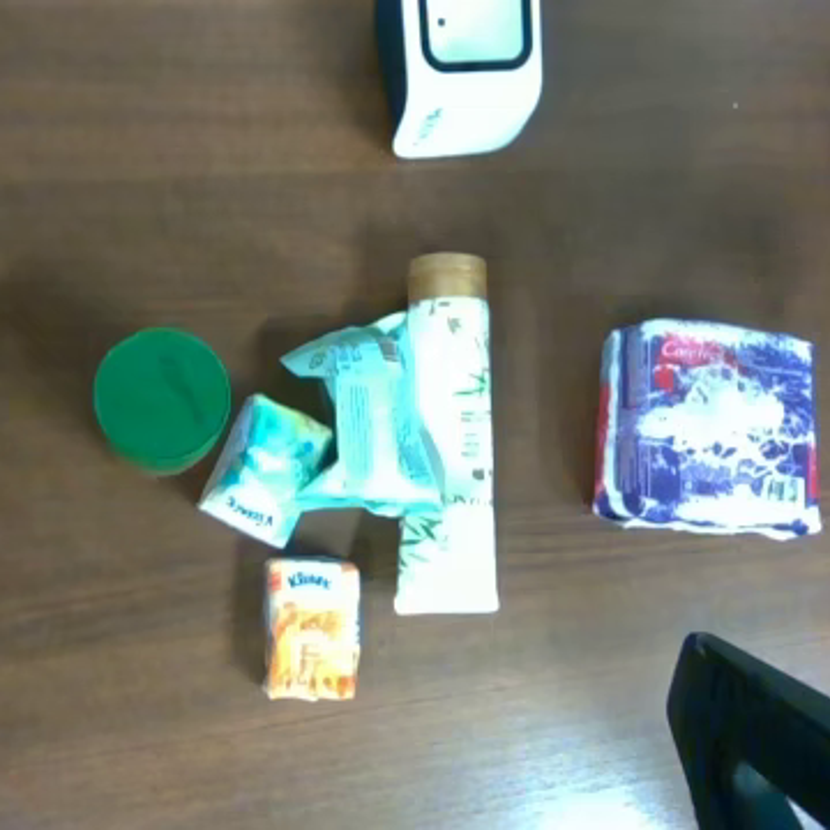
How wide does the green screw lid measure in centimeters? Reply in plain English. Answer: Just about 6.3 centimeters.
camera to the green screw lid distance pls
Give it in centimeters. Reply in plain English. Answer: Close to 36.2 centimeters.
